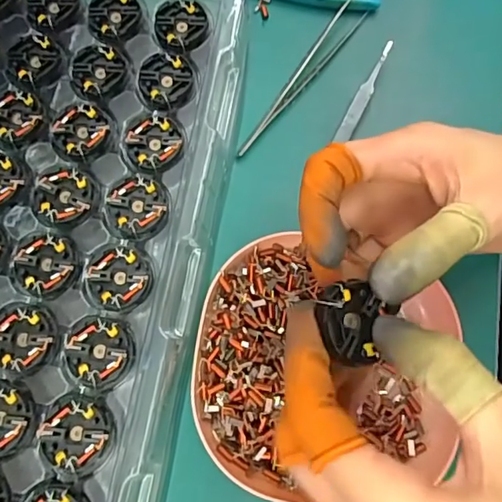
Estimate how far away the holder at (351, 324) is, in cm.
19.7
